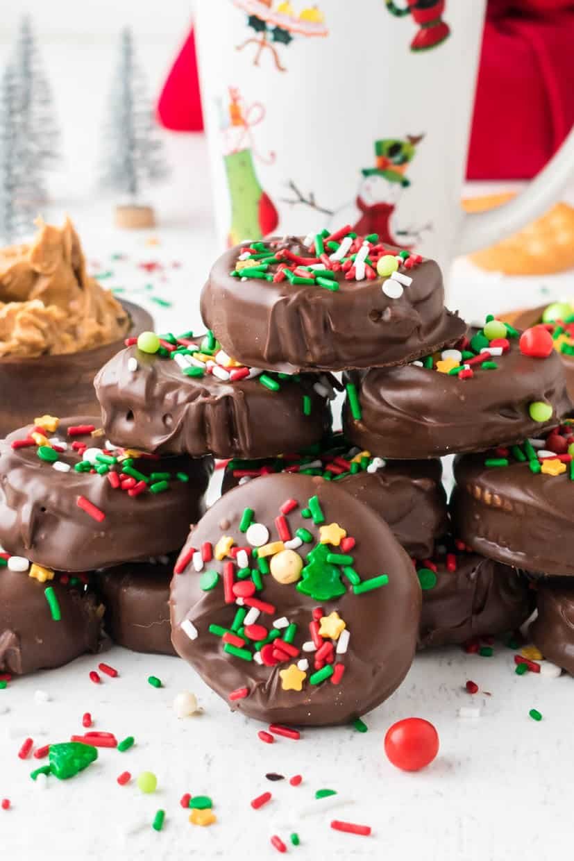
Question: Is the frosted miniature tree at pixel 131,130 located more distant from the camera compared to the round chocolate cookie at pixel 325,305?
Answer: Yes

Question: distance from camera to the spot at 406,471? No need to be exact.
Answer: 0.37 m

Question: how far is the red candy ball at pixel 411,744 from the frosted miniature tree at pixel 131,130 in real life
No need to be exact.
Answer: 0.42 m

